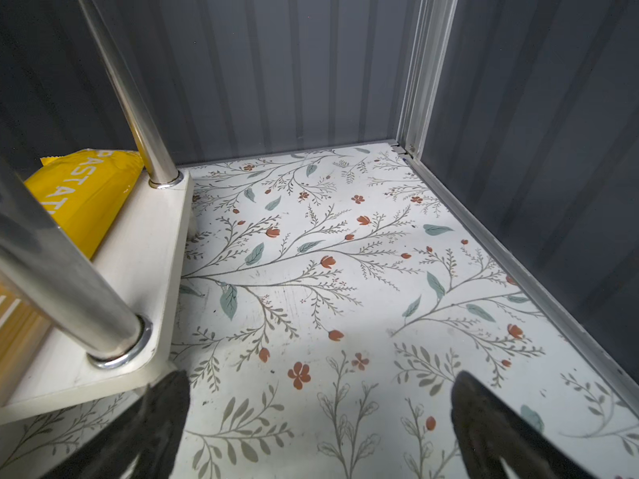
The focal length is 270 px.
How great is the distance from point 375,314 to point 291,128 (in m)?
0.34

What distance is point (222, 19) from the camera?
13.42 inches

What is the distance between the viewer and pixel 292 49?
0.38 m

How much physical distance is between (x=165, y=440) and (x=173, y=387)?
1.3 centimetres

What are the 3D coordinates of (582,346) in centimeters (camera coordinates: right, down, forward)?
(20.6, 7.8, 21.1)

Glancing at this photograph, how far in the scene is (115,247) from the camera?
19.6 cm

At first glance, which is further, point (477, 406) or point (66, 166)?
point (66, 166)

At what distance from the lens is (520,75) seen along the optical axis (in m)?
0.28

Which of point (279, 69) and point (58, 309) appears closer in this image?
point (58, 309)

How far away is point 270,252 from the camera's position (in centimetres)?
28.3

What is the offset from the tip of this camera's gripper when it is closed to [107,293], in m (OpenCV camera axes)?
(-0.099, -0.025, 0.032)

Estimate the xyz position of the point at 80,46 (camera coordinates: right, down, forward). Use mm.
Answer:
(-295, -224, 328)

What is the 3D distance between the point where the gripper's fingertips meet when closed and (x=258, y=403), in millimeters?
113

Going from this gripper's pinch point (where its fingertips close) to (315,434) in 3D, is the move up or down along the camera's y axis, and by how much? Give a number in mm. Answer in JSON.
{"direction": "down", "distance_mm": 67}

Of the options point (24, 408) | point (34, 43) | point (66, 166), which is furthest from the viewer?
point (34, 43)

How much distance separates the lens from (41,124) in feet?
1.22

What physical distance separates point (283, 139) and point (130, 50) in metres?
0.23

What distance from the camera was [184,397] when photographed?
0.09 metres

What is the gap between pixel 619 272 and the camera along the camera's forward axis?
8.57 inches

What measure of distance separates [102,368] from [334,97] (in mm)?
429

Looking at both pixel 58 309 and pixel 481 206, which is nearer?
pixel 58 309

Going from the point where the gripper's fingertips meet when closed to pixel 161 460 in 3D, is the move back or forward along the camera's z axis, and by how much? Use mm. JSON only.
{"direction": "back", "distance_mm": 17}

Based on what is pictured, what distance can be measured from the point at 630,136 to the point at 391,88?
1.040ft

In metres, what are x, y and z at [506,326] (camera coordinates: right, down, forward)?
(0.154, 0.067, 0.221)

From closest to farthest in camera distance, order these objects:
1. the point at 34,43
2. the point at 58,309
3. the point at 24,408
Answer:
the point at 58,309 < the point at 24,408 < the point at 34,43

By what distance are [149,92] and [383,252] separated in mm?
380

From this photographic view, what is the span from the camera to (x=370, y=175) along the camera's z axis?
38.4 centimetres
